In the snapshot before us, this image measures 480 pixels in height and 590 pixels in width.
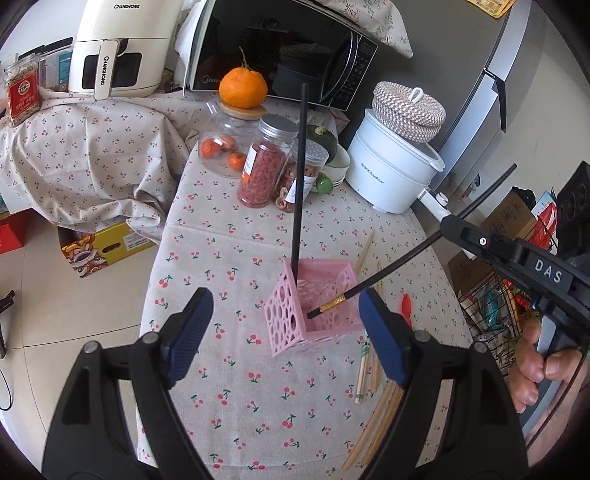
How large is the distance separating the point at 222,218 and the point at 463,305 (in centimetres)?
65.3

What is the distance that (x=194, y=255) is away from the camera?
10.96 inches

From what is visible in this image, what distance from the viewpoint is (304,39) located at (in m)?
0.360

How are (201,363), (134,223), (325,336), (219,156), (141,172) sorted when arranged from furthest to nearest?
(134,223)
(141,172)
(219,156)
(201,363)
(325,336)

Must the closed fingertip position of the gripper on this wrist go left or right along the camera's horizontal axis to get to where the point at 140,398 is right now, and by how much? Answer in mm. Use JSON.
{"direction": "left", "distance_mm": 42}

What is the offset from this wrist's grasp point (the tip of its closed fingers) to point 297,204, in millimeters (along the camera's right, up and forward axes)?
(9, 55, 31)

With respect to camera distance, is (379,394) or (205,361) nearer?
(205,361)

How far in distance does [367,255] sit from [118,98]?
581 mm

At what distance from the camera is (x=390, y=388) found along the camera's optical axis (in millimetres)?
231

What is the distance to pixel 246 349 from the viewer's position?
0.226 meters

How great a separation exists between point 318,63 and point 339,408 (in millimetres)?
651

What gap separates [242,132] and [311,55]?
0.902ft

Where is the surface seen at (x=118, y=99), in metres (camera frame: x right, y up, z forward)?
(-0.329, 0.261, 0.299)

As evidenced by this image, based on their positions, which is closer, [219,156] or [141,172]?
[219,156]

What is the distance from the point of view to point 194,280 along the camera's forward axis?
0.257 meters

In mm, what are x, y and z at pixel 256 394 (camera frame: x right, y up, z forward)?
(-30, -172, 194)

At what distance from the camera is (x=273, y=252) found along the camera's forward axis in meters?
0.329

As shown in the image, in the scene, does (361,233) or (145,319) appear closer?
(145,319)

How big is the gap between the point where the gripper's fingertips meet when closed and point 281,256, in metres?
0.197

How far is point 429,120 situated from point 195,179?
0.444m

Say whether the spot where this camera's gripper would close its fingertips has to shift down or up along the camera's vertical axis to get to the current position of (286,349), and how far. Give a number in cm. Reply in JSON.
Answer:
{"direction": "down", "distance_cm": 7.9}

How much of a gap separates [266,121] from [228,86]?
0.106 metres

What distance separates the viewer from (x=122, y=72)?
0.885ft

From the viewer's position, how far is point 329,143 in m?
0.420

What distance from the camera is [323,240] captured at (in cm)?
38.1

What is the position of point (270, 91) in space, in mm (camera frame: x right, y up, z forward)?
(-33, 320, 445)

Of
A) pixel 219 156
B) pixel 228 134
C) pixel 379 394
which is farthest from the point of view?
pixel 219 156
